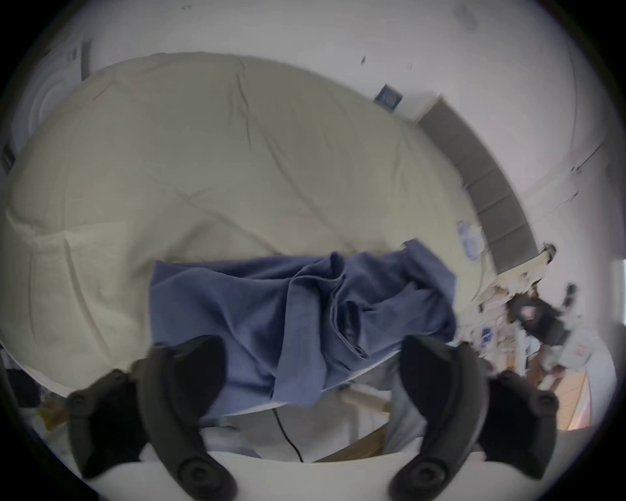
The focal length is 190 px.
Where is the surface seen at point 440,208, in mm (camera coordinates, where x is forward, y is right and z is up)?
(666, 553, 185)

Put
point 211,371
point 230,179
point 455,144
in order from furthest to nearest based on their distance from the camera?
point 455,144, point 230,179, point 211,371

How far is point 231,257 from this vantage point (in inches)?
8.00

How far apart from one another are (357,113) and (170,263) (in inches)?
35.38

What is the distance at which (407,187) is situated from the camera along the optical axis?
1.833 ft

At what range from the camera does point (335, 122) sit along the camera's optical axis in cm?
51.4

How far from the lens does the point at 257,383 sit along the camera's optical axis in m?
0.159

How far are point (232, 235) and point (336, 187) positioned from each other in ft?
0.753

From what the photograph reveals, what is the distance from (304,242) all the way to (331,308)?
11.0 centimetres

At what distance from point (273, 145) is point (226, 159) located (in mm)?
107

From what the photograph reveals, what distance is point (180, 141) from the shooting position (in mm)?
221

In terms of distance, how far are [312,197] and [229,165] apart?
0.148m

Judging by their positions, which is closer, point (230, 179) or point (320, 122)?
point (230, 179)

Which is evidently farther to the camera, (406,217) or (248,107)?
(406,217)

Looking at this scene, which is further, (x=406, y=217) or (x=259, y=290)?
(x=406, y=217)

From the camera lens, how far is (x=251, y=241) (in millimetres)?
224

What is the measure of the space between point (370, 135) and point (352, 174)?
0.366 m

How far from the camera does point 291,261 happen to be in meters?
0.225

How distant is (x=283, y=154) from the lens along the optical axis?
0.318 metres

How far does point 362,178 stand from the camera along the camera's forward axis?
16.62 inches

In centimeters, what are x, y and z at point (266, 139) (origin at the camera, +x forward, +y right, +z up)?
(31.5, -9.2, 22.0)

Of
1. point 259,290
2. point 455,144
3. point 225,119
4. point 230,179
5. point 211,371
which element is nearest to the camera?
point 211,371

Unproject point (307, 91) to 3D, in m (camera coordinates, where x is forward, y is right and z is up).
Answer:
(0.569, -0.021, 0.650)
